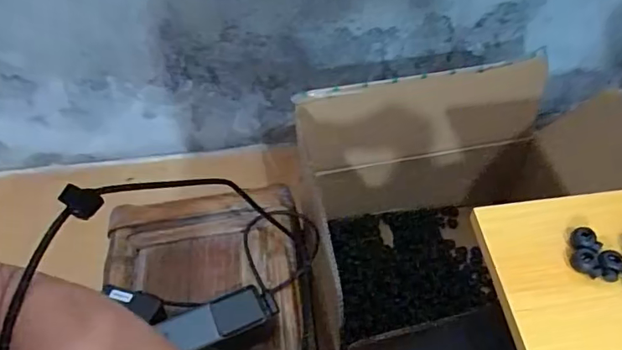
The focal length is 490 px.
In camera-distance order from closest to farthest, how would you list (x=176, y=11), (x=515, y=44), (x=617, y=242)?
(x=617, y=242) < (x=176, y=11) < (x=515, y=44)

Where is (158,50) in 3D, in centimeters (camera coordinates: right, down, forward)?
(-26.6, -21.8, 90.8)

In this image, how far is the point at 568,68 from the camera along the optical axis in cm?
100.0

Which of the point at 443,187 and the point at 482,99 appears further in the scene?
the point at 443,187

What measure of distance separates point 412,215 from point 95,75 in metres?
0.635

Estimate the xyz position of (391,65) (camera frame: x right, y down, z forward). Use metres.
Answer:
(0.158, -0.214, 0.964)

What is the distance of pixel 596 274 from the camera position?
32.7cm

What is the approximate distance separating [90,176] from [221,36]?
47.4 centimetres

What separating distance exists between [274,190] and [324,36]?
0.341 meters

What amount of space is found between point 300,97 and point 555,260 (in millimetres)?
439

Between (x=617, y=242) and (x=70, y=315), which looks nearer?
(x=70, y=315)

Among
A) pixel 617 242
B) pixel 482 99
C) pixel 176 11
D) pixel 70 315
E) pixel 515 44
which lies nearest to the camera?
pixel 70 315

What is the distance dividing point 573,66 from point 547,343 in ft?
2.841

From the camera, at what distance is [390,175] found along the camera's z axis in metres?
0.853

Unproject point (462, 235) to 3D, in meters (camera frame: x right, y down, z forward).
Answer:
(0.304, 0.121, 0.963)

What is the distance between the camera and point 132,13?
0.854m

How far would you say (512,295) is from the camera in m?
0.328

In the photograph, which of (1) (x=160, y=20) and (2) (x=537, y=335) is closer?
(2) (x=537, y=335)

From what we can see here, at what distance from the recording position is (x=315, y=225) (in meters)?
0.655

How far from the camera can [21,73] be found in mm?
914

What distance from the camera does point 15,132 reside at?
100.7 cm

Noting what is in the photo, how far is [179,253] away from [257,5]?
0.444 meters

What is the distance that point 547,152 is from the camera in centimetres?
83.9
